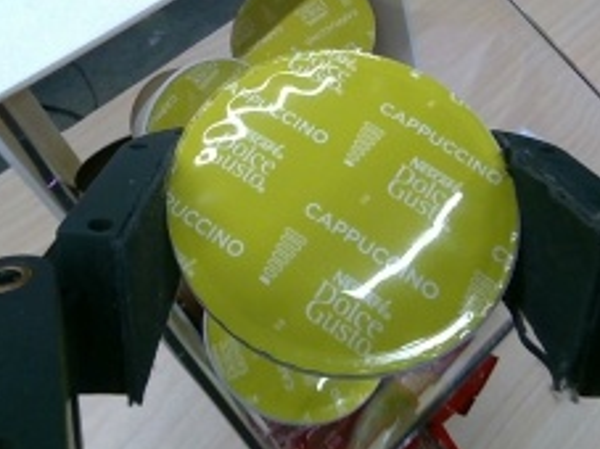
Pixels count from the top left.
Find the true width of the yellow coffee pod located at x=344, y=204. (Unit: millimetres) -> 52 mm
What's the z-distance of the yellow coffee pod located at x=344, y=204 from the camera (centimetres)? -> 8.2 cm
